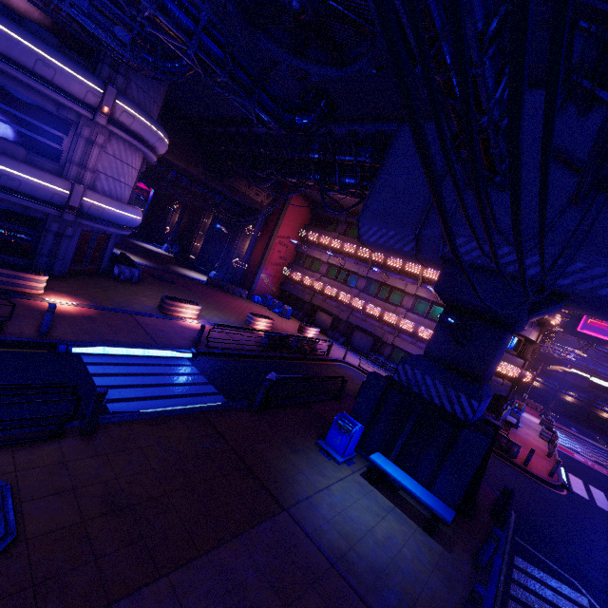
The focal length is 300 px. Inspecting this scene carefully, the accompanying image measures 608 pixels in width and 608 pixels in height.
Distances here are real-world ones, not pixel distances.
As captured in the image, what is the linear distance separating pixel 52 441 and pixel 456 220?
11780 mm

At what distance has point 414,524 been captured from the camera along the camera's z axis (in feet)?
26.8

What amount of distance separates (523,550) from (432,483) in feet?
12.1

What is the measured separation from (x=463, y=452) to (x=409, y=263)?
1954 centimetres

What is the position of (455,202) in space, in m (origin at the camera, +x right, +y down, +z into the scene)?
(4.82, -3.22, 9.66)

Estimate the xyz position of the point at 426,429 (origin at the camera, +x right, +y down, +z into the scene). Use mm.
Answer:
(3809, 3927, 9484)

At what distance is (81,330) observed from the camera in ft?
36.3

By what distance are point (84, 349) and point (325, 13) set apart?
40.7ft

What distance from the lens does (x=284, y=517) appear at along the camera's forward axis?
6.65 m

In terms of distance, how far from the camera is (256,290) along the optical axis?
110 ft

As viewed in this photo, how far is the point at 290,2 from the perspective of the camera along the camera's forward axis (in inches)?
316

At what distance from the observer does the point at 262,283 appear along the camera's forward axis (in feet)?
110

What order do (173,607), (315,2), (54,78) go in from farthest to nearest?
(54,78), (315,2), (173,607)

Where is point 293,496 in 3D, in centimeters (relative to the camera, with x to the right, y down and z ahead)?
(-26, 466, 736)

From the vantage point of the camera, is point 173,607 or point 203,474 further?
point 203,474

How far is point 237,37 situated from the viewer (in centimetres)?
1226

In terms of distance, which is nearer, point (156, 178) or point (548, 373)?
point (156, 178)

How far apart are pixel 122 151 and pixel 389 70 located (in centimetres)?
1346

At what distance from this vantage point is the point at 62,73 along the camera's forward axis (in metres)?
12.4

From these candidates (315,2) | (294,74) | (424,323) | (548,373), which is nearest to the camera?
(315,2)

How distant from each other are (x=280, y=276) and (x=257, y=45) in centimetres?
2422

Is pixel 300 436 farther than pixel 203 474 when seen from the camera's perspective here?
Yes

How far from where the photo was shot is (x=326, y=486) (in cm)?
820
